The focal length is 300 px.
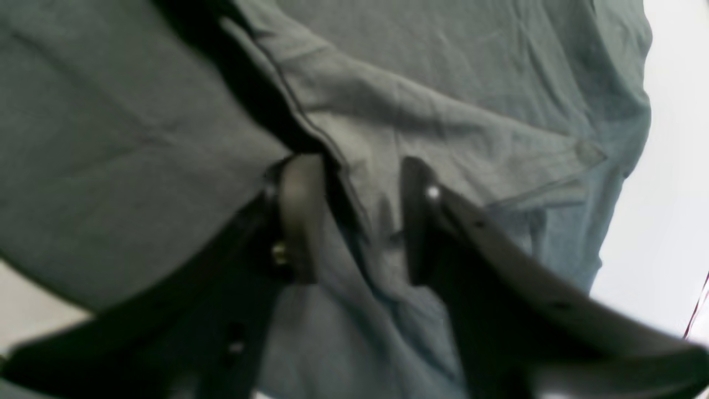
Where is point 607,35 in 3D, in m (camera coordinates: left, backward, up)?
(-0.160, -0.189, 0.104)

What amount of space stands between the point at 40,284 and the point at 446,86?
164 mm

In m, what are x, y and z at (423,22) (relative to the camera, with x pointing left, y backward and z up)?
(-0.031, -0.139, 0.082)

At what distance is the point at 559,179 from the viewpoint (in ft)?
0.539

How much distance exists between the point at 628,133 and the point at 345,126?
0.676ft

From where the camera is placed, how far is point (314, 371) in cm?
12.3

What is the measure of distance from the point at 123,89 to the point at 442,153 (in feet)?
0.391

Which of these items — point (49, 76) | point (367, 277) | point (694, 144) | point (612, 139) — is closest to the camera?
point (49, 76)

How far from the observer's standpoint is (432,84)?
13.5 cm

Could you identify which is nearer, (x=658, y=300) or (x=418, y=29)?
(x=418, y=29)

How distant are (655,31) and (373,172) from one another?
28.6cm

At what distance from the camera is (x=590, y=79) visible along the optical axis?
185mm

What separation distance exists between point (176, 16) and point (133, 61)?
2.0 centimetres

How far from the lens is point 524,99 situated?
159 millimetres

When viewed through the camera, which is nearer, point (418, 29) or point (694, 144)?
point (418, 29)

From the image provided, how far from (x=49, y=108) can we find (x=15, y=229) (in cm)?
3.6

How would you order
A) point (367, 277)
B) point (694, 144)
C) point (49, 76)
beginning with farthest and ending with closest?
point (694, 144), point (367, 277), point (49, 76)

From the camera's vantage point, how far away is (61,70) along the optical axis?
0.086 meters

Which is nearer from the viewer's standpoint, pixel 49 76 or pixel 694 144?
pixel 49 76

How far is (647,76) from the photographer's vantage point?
0.239 meters

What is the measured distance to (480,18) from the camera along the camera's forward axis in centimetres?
15.1

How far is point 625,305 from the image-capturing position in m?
0.285

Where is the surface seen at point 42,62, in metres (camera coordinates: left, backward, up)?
(0.088, -0.084, 0.039)
